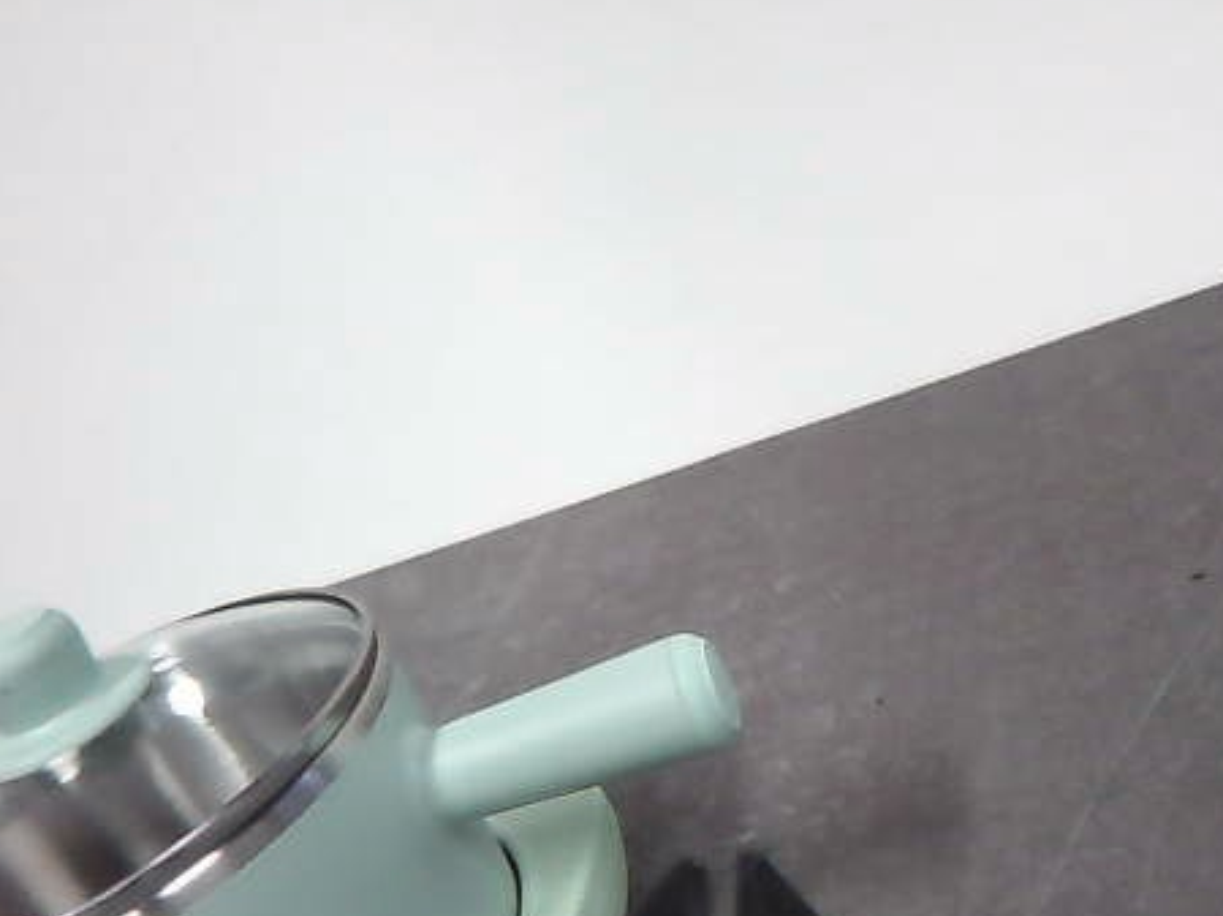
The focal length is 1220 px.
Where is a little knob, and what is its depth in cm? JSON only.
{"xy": [20, 672], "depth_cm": 29.4}
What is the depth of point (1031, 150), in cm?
67.4
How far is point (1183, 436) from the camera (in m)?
0.561
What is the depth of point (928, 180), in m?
0.687
